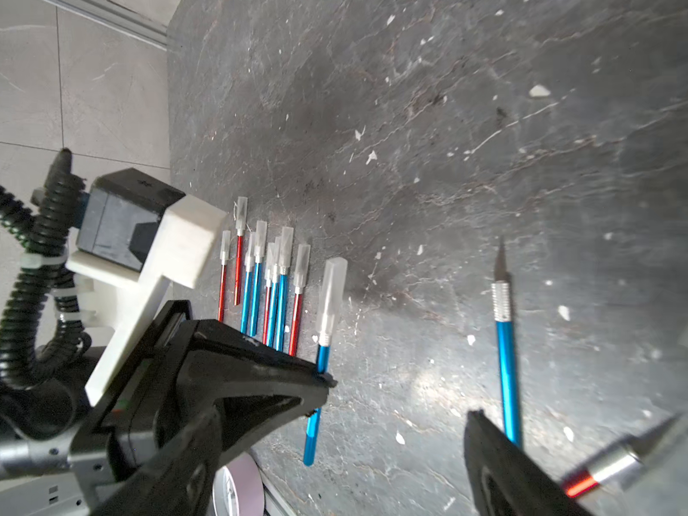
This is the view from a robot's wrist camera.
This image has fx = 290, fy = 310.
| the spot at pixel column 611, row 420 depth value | 134 millimeters |
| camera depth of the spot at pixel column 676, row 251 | 118 millimeters |
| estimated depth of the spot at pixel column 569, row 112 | 140 millimeters |
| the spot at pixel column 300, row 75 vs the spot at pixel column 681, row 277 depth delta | 174 millimeters |
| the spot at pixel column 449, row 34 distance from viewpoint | 181 millimeters |
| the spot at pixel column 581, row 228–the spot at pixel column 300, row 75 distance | 270 millimeters |
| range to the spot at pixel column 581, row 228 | 139 millimeters |
